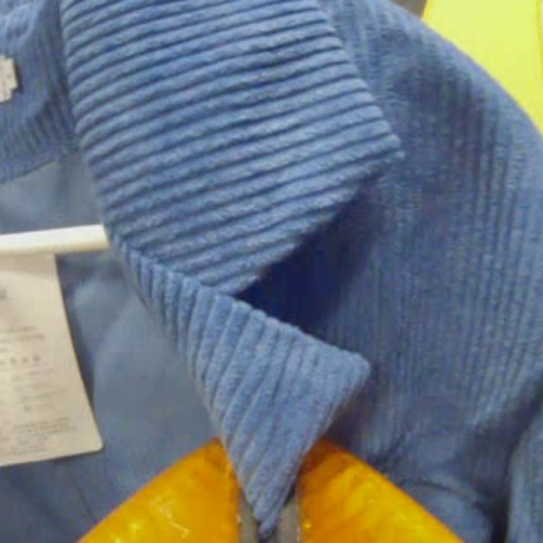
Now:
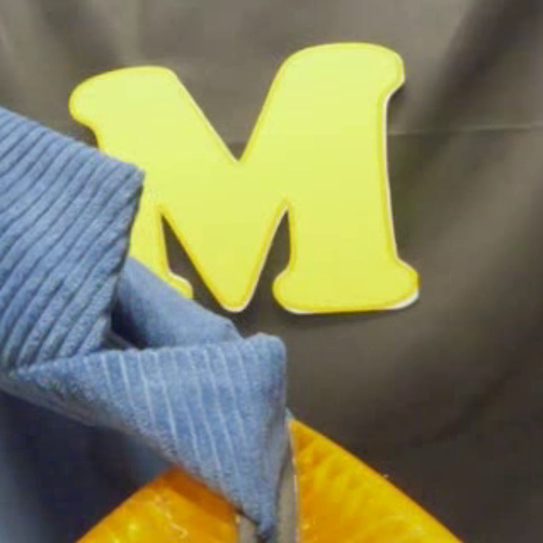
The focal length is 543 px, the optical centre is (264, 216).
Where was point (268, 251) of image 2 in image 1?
hidden
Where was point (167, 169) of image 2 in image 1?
hidden
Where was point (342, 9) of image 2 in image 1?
out of view
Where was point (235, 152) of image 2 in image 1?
hidden
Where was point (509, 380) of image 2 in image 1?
out of view
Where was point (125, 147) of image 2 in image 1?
hidden
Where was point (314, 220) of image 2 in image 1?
hidden
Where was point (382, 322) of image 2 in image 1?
out of view
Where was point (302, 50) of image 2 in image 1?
out of view
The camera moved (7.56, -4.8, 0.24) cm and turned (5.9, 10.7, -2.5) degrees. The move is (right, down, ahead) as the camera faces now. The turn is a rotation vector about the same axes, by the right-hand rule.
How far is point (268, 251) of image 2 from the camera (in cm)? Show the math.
Match in image 1: hidden, so can't triangulate
Estimated depth ≈ 53.8 cm
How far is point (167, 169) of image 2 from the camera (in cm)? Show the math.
Match in image 1: hidden, so can't triangulate
Estimated depth ≈ 54.0 cm
